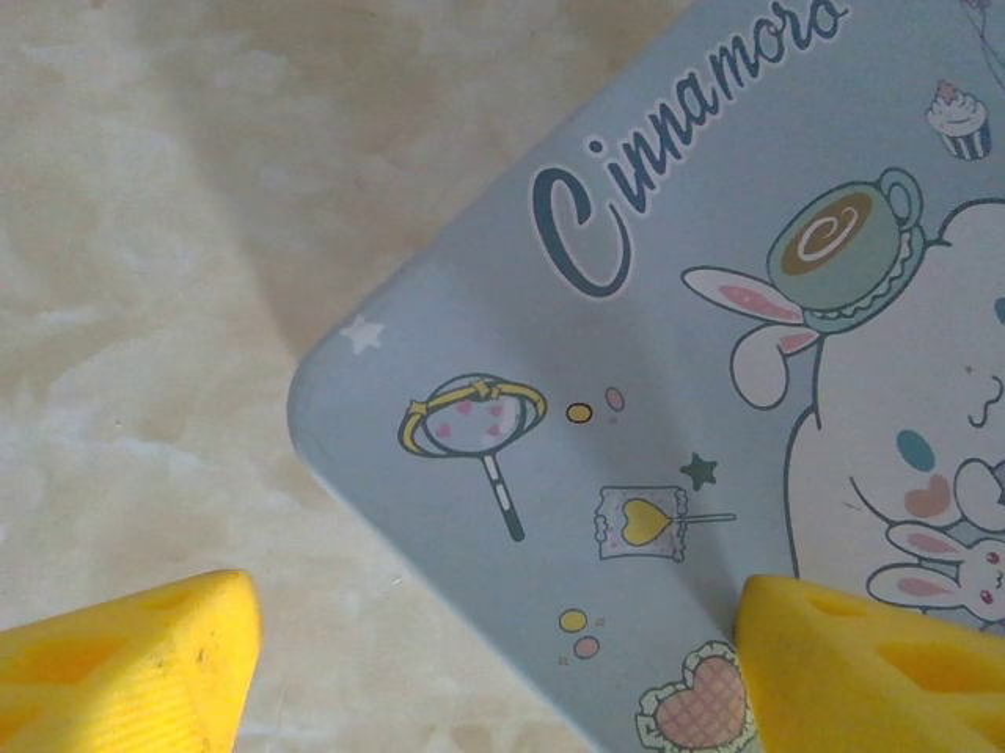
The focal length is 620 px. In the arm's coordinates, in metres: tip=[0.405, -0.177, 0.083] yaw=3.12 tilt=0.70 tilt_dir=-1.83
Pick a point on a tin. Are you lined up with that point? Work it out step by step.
Tin: pixel (628, 392)
Going straight down, the gripper lands at: (497, 606)
Offset right in the image ≈ 0.020 m
Offset up in the image ≈ 0.033 m
Image right, in the arm's axes = (cos(yaw), sin(yaw)) = (cos(3.12), sin(3.12)) = (-1.000, 0.022)
Image up, in the arm's axes = (-sin(yaw), cos(yaw)) = (-0.022, -1.000)
Move = offset right × image right + offset up × image up = 0.020 × (-1.000, 0.022) + 0.033 × (-0.022, -1.000) = (-0.021, -0.033) m
Target = tip + move = (0.405, -0.177) + (-0.021, -0.033) = (0.384, -0.210) m
Length of the move = √((-0.021)² + (-0.033)²) = 0.039 m
Lined up (within 0.02 m)? 0.039 ≥ 0.02, so no
